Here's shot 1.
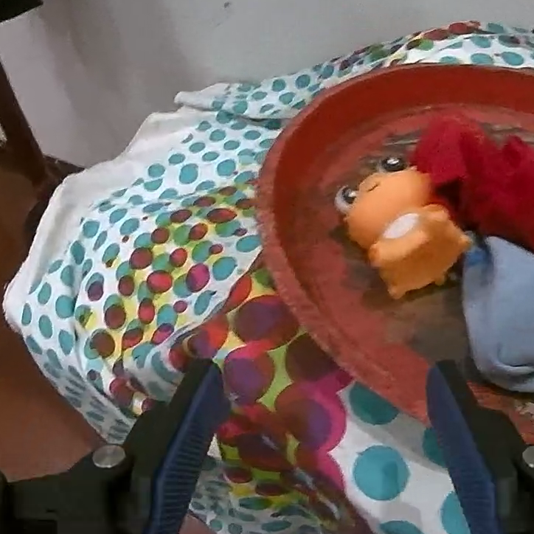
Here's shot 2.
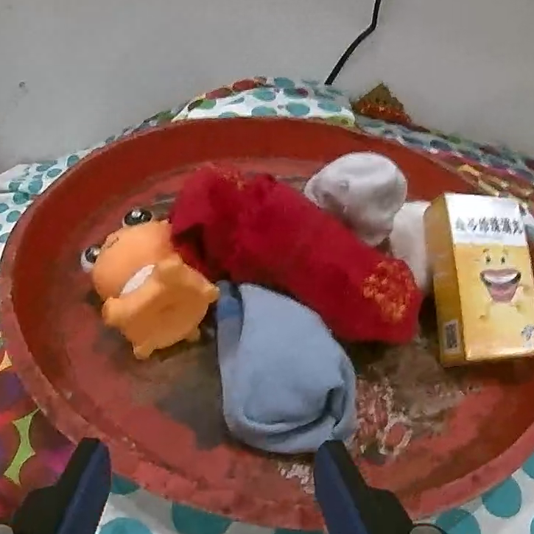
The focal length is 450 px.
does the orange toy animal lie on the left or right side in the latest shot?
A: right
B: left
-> B
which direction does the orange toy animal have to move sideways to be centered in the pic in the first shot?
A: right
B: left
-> B
